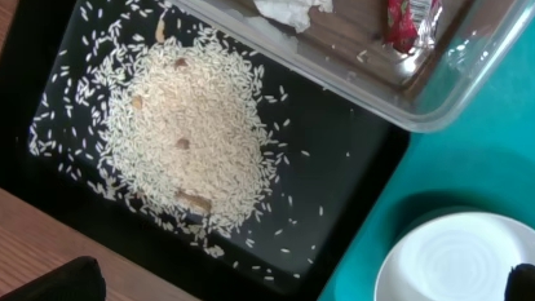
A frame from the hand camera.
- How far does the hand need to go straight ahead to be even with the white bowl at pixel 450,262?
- 160 mm.
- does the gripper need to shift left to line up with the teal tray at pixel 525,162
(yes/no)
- No.
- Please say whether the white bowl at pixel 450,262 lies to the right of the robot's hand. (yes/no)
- Yes.
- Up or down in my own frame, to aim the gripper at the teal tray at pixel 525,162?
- Down.
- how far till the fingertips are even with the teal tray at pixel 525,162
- 181 mm.
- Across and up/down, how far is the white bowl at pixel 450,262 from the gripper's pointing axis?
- Right by 103 mm / down by 149 mm.
